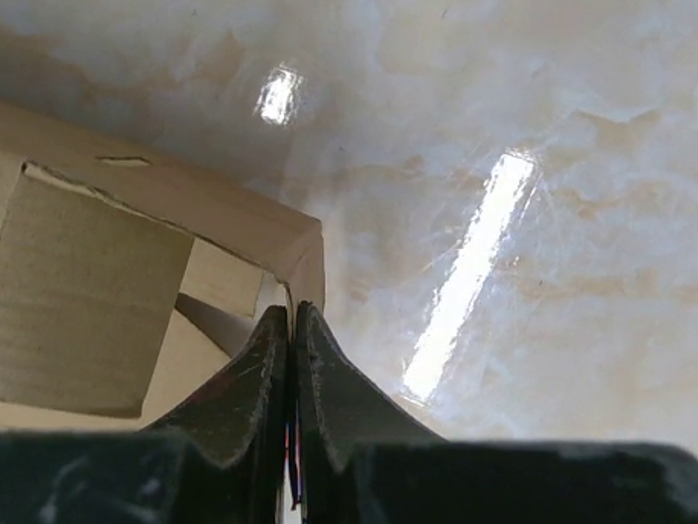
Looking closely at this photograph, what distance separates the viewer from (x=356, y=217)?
0.727 ft

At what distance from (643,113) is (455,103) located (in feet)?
0.21

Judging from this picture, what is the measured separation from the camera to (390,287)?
228 millimetres

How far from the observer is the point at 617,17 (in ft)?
0.65

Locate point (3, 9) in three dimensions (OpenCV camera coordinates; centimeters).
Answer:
(-12.7, -9.3, 20.7)

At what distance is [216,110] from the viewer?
0.21 metres

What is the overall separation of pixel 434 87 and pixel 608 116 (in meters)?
0.06

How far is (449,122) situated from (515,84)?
0.083ft

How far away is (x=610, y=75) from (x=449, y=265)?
0.276 ft

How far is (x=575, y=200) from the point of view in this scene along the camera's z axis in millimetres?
216

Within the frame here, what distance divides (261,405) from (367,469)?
5.4 cm

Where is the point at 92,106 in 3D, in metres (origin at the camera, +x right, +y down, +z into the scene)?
(-0.096, -0.058, 0.215)

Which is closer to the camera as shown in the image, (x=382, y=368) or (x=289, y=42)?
(x=289, y=42)

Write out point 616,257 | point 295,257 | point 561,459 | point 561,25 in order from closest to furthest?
point 561,459 < point 295,257 < point 561,25 < point 616,257

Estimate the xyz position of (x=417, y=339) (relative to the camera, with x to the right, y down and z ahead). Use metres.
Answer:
(0.026, 0.030, 0.234)

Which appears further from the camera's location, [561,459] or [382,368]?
[382,368]

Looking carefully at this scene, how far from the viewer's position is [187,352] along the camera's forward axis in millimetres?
239

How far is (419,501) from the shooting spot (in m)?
0.03

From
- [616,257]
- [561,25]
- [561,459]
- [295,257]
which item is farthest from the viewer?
[616,257]

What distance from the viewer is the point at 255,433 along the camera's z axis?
75 mm

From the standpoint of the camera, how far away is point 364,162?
216 mm

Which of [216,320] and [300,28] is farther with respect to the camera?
[216,320]

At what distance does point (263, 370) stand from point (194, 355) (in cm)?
15.0
